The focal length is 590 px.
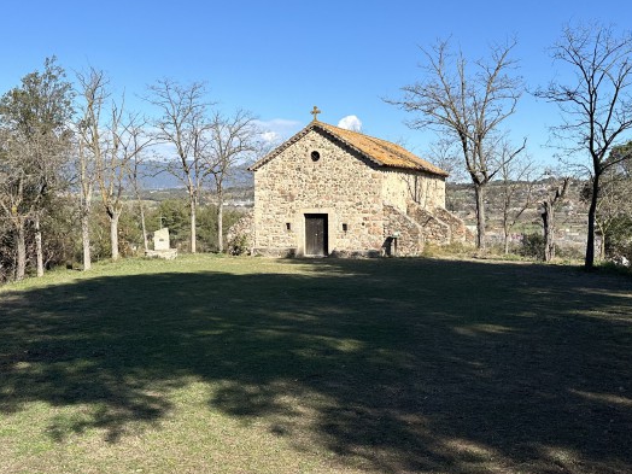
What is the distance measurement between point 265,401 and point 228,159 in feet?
90.7

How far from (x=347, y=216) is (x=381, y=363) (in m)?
18.8

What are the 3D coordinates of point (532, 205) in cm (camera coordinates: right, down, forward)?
(1472, -221, 4116)

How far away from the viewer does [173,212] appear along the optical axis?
1828 inches

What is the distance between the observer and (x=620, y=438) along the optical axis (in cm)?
533

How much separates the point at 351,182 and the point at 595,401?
67.0ft

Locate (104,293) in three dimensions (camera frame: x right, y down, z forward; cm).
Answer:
(-534, 142, 1465)

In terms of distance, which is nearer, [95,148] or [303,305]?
[303,305]

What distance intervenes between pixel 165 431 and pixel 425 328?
224 inches

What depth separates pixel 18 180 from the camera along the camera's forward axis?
23049 mm

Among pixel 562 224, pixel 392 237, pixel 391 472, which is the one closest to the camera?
pixel 391 472

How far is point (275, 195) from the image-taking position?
90.6 feet

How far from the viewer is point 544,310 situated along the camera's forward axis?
39.1ft

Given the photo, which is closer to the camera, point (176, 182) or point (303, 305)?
point (303, 305)

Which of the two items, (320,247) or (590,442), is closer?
(590,442)

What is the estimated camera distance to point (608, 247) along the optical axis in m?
32.7

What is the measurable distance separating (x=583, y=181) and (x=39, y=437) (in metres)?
32.7

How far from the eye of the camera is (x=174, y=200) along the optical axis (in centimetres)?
4746

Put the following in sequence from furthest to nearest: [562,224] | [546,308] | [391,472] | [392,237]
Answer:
[562,224] > [392,237] > [546,308] > [391,472]

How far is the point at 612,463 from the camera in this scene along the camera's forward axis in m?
4.81

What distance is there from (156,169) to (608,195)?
24.1 m

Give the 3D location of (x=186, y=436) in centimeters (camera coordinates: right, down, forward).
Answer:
(-116, 176, 530)

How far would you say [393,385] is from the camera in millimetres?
6860
